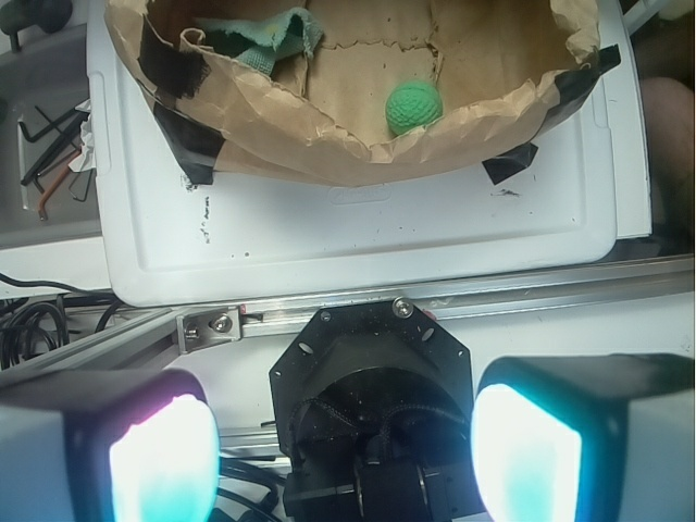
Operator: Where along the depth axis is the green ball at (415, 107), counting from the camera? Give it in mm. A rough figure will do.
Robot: roughly 247 millimetres
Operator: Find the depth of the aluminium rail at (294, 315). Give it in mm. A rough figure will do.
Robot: roughly 292 millimetres
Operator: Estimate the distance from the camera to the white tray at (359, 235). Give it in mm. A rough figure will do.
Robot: roughly 289 millimetres
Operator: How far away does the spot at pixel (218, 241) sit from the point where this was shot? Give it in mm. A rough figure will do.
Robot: roughly 289 millimetres
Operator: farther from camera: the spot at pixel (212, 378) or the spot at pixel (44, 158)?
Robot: the spot at pixel (44, 158)
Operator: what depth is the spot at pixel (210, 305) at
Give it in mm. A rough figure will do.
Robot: roughly 292 millimetres
